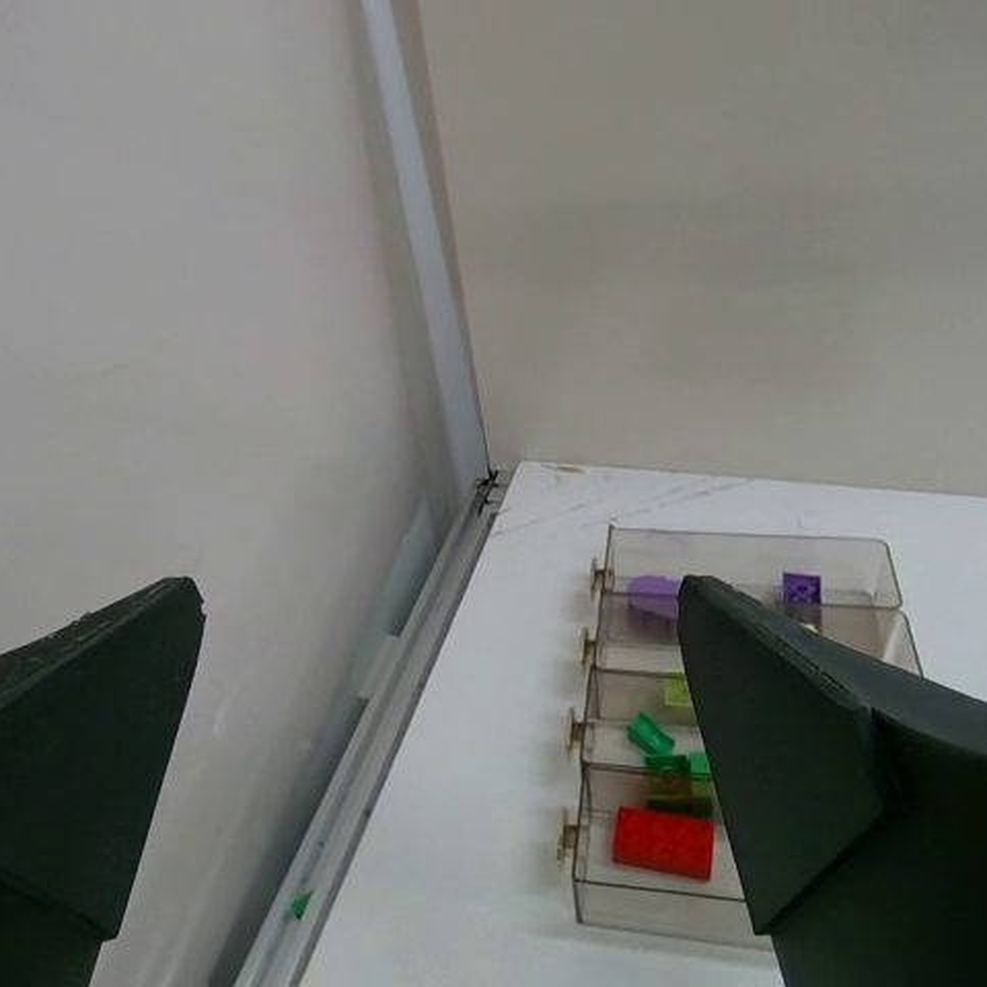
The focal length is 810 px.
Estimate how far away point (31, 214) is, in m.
0.360
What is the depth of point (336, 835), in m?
0.597
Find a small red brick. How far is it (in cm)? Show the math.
Position in the image: (656, 842)
Opposite edges: (615, 834), (712, 851)
Apparent span = sqrt((712 - 615)^2 + (851 - 834)^2) = 98 px
Actual span ≈ 6.3 cm
Distance from the camera = focal length * actual span / apparent span = 810 * 6.3 / 98 = 52.1 cm
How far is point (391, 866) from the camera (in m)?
0.556
